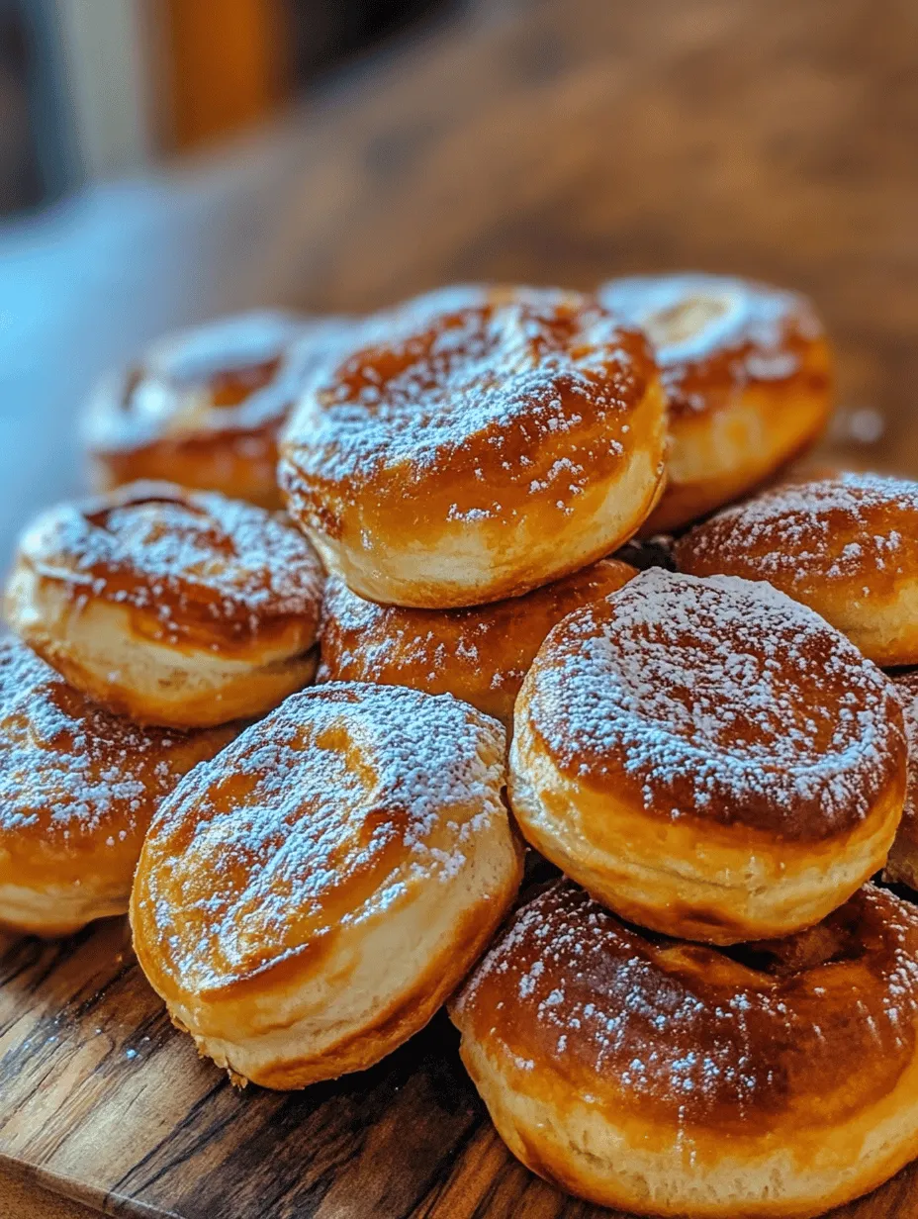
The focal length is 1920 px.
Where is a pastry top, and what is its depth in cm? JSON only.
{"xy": [714, 707], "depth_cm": 35.6}
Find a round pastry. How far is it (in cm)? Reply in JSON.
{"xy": [328, 881], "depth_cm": 34.8}
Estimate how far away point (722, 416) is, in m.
0.46
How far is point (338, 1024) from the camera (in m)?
0.35
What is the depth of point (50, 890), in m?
0.40
